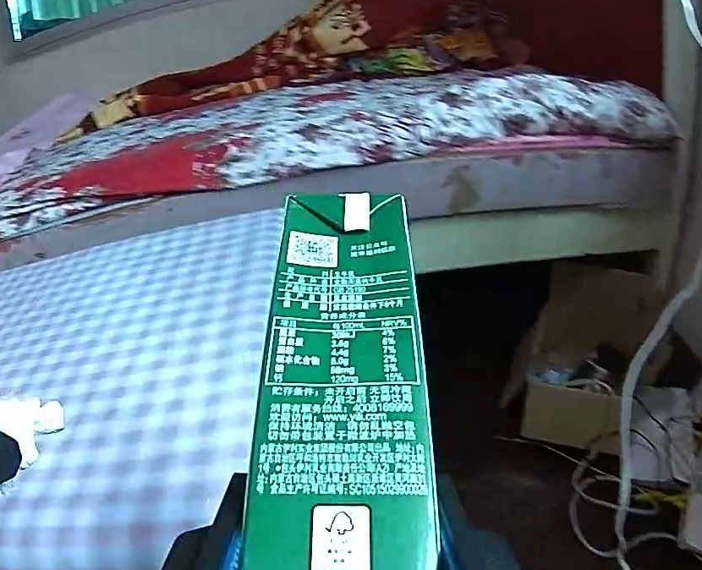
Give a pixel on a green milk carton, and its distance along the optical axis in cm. (x=344, y=433), 10 centimeters
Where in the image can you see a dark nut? not in view
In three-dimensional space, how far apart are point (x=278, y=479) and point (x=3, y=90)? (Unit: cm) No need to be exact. 259 centimeters
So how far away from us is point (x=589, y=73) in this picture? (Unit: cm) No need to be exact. 105 centimeters
